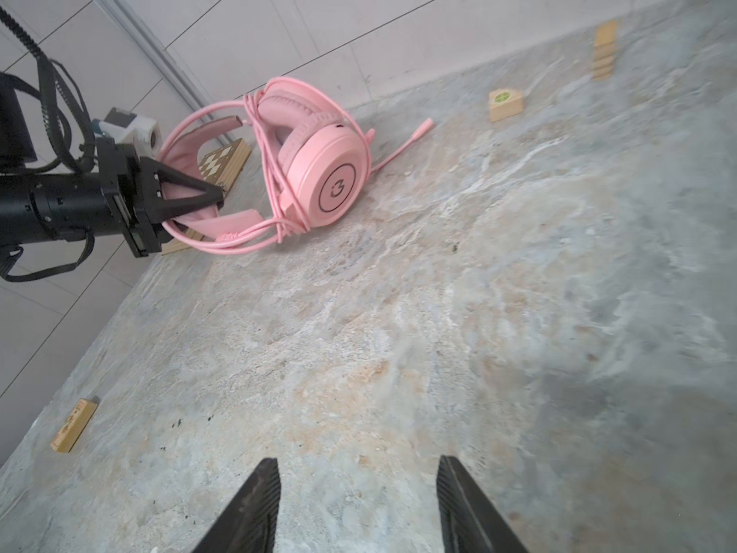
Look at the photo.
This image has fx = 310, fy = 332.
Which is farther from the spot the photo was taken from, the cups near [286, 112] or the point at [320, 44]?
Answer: the point at [320, 44]
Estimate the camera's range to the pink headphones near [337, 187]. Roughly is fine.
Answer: roughly 13 inches
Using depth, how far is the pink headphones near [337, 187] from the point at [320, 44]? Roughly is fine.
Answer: roughly 12 inches
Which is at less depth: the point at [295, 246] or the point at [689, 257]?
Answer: the point at [689, 257]
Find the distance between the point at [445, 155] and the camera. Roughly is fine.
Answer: roughly 14 inches
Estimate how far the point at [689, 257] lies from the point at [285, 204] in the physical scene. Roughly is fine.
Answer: roughly 12 inches
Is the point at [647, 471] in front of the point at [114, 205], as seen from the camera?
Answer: yes
